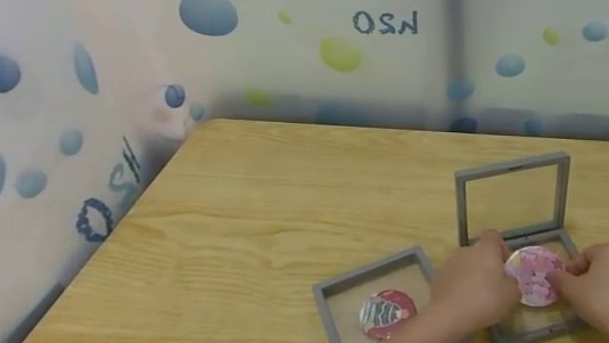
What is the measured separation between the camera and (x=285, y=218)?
24.35 inches

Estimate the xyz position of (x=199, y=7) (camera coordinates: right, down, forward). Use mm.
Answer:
(-125, -218, 673)

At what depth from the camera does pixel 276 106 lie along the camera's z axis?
30.28 inches

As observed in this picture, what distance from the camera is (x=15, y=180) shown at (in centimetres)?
54.7

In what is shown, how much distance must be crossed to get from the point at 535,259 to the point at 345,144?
0.29 m

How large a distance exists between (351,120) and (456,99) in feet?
0.50

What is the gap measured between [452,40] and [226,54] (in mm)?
291

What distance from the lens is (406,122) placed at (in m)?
0.72

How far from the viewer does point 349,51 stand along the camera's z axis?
0.66 metres

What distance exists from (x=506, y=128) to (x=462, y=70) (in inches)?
4.54

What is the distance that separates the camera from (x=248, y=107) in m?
0.78

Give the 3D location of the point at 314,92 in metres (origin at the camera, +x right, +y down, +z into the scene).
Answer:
(0.013, -0.116, 0.736)

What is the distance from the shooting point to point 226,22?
26.97 inches

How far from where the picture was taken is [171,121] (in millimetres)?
731

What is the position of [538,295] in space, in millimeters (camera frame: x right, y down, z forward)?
(206, 125, 470)

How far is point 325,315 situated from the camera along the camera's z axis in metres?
0.50
